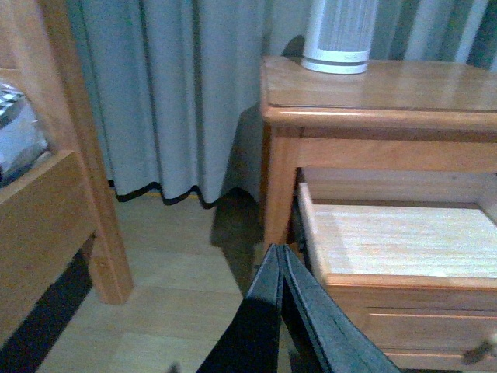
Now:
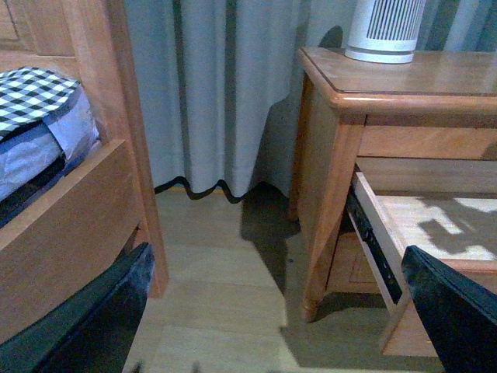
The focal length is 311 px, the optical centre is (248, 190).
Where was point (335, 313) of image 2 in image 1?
hidden
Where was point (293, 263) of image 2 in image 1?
hidden
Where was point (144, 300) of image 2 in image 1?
on the gripper
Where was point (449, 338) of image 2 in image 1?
on the gripper
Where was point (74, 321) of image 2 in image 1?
on the gripper
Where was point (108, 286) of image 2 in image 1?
on the gripper
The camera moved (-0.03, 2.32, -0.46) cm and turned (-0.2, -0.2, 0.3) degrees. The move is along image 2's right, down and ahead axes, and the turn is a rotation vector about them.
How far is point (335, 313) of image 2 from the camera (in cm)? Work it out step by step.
In image 1: hidden, so can't triangulate
Depth ≈ 67.1 cm
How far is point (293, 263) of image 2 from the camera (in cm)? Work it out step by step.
In image 1: hidden, so can't triangulate
Depth ≈ 79.8 cm
